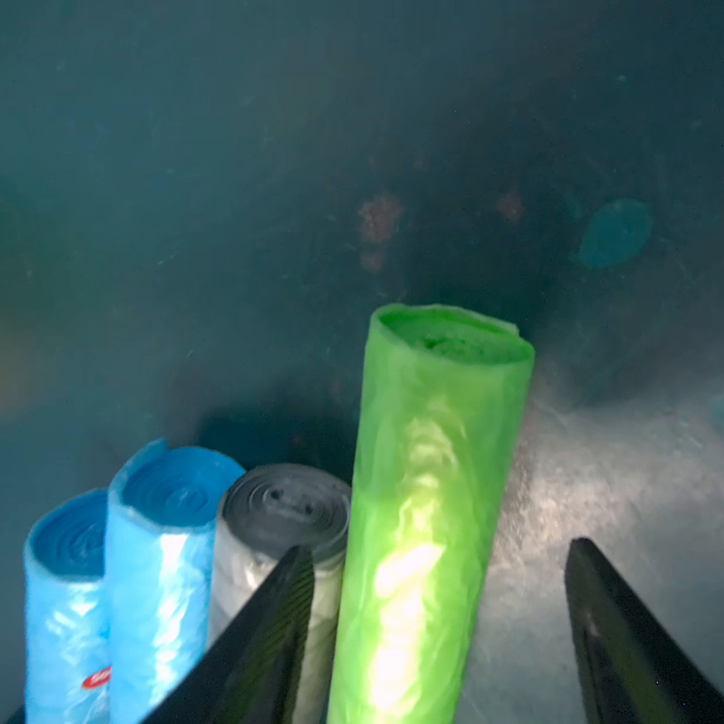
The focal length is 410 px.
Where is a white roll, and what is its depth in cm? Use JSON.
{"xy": [283, 508], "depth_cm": 13.3}
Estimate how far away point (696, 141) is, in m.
0.097
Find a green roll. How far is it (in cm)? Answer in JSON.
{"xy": [448, 360], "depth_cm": 8.8}
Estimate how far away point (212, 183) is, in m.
0.141
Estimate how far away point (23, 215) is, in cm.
17.2
